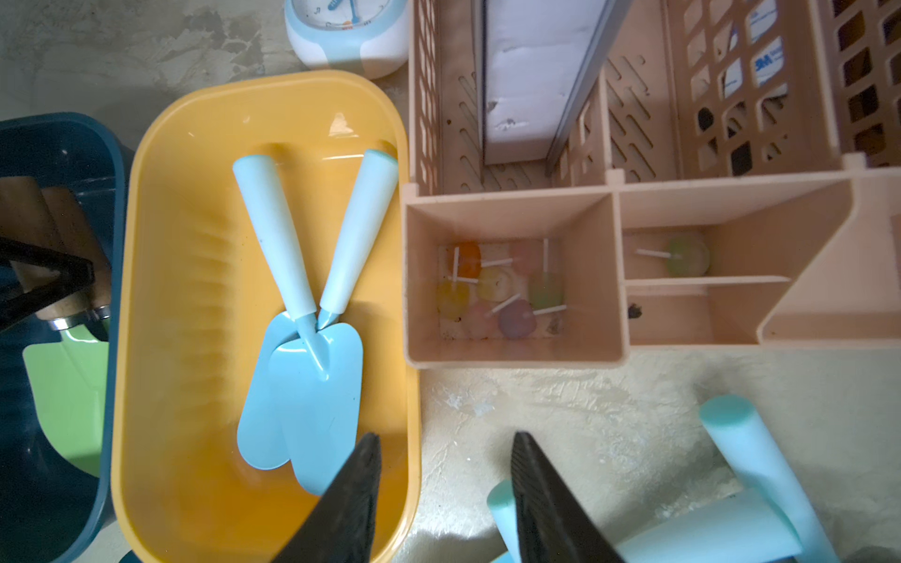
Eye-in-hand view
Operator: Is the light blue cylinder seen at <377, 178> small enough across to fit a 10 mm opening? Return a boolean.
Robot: false
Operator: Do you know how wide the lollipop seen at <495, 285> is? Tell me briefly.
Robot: 23 mm wide.
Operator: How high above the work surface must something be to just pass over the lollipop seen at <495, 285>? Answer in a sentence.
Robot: Its top is 16 mm up.
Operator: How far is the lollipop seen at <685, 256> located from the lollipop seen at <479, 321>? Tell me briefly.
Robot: About 125 mm apart.
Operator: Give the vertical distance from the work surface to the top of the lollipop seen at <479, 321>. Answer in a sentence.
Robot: It reaches 15 mm.
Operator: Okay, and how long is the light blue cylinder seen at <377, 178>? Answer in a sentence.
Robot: It's 111 mm long.
